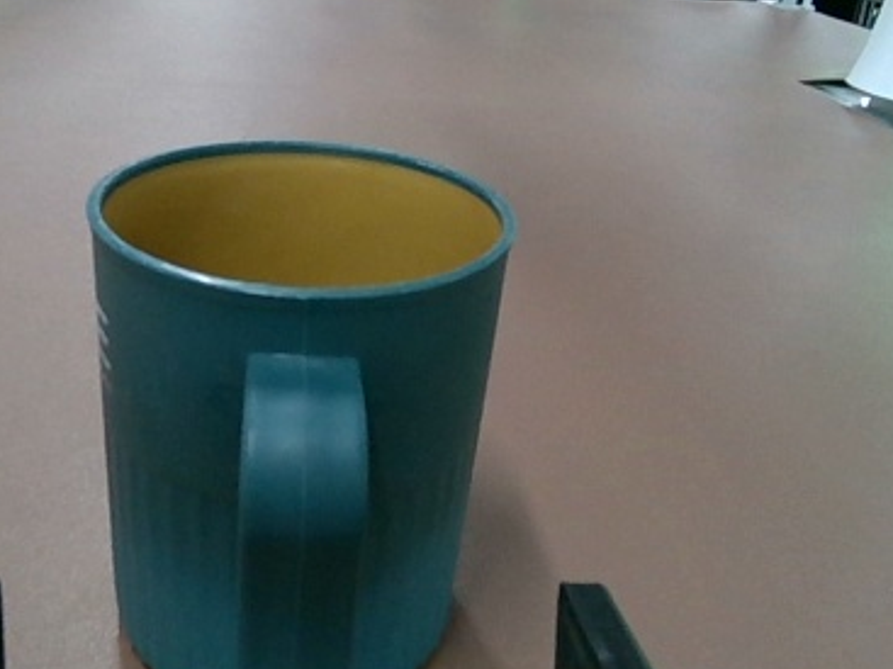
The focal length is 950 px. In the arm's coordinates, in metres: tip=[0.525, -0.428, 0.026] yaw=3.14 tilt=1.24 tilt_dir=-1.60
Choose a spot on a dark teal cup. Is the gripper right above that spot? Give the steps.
Dark teal cup: pixel (300, 293)
Where the gripper would land: (284, 600)
Error right in the image ≈ 0.000 m
Error up in the image ≈ 0.005 m
Image right, in the arm's axes = (cos(yaw), sin(yaw)) = (cos(3.14), sin(3.14)) = (-1.000, 0.002)
Image up, in the arm's axes = (-sin(yaw), cos(yaw)) = (-0.002, -1.000)
Move = error right · image right + error up · image up = 0.000 · (-1.000, 0.002) + 0.005 · (-0.002, -1.000) = (0.000, -0.005) m
New position = tip + move = (0.525, -0.428) + (0.000, -0.005) = (0.525, -0.433) m
Distance to move = √(0.000² + (-0.005)²) = 0.005 m
Lined up (within 0.02 m)? 0.005 < 0.02, so yes
